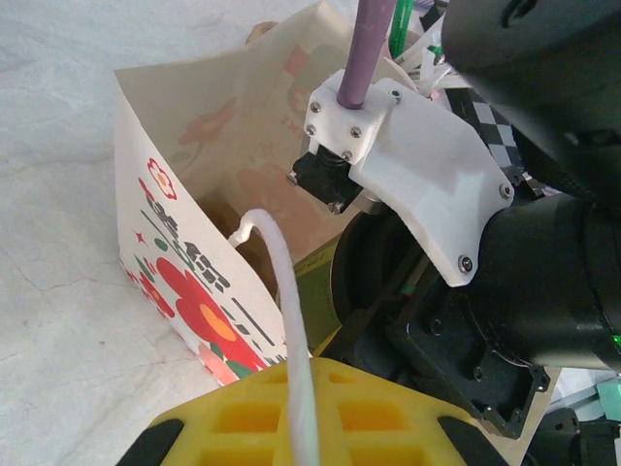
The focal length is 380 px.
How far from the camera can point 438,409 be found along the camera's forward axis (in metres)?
0.066

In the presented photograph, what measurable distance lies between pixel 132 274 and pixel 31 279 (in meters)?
0.083

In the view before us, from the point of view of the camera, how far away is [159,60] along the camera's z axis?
0.449 m

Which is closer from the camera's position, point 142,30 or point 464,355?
point 464,355

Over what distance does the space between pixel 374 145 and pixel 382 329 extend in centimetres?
6.2

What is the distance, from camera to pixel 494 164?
14.1 cm

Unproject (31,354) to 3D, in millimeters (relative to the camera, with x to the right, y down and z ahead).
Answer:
(-221, 97, 304)

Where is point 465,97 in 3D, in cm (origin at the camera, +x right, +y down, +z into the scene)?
(26.6, -22.7, 62.9)

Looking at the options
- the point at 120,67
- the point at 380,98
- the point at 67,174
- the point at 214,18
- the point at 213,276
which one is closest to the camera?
the point at 380,98

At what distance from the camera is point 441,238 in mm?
121

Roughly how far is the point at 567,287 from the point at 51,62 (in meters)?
0.482

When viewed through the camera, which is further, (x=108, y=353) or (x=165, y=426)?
(x=108, y=353)

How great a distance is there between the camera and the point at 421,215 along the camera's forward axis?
0.120 m

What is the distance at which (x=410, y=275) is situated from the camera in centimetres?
13.6

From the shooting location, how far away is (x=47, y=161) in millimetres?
358

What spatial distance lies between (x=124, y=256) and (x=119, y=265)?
55 millimetres

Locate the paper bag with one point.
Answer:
(184, 243)

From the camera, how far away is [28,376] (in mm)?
299
